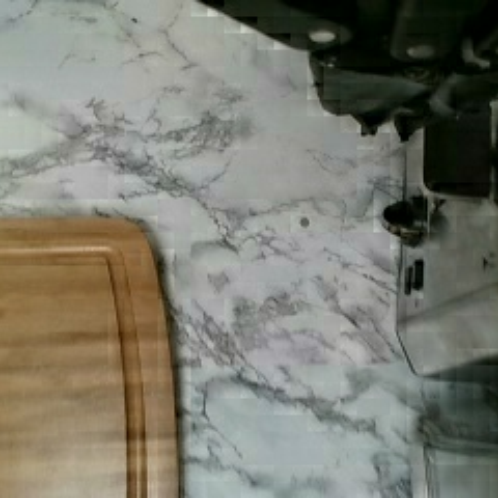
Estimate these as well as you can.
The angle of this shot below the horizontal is 76 degrees.
